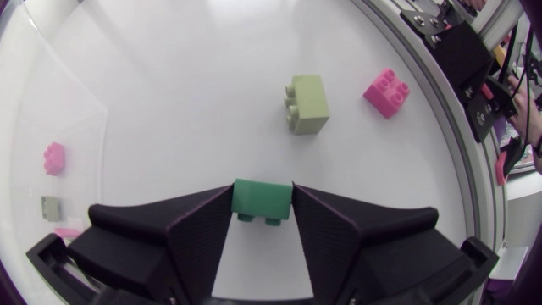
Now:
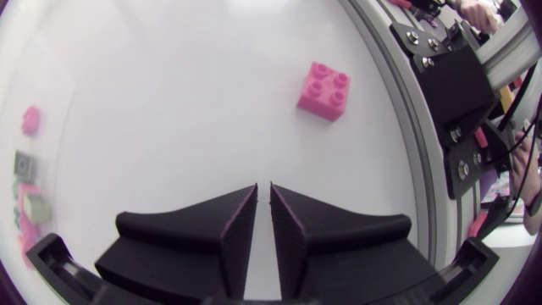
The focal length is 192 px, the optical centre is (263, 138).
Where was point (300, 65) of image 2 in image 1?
[340, 60]
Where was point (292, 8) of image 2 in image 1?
[313, 10]
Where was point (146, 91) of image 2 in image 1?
[203, 103]
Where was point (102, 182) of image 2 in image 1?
hidden
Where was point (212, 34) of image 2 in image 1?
[253, 41]
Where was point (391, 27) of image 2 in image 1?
[402, 15]
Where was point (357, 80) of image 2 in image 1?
[386, 65]
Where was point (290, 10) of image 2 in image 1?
[312, 12]
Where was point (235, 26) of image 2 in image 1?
[271, 32]
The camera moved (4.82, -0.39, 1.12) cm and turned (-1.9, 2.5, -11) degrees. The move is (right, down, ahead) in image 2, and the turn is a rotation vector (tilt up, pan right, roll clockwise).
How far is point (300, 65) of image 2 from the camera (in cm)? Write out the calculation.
Same point in image 1: (340, 60)
Lens distortion: too large to triangulate
Estimated depth ≈ 14.9 cm
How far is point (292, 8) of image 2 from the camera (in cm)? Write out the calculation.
Same point in image 1: (313, 10)
Lens distortion: too large to triangulate
Estimated depth ≈ 17.1 cm
